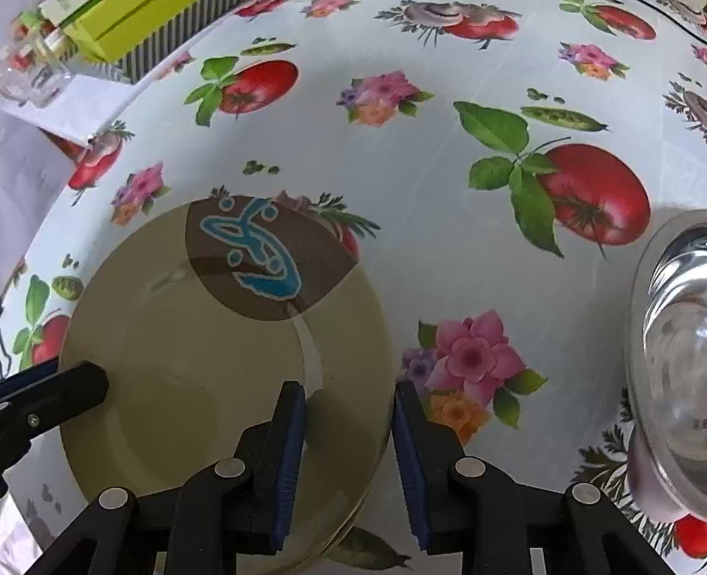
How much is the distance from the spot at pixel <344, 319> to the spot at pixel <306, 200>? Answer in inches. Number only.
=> 3.9
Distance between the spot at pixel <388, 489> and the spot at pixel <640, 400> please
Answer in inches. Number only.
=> 3.9
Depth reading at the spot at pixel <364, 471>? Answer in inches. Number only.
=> 4.2
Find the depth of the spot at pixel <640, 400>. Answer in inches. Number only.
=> 3.8
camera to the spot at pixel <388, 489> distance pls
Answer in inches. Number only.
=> 5.4
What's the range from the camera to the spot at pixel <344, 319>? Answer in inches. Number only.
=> 5.0
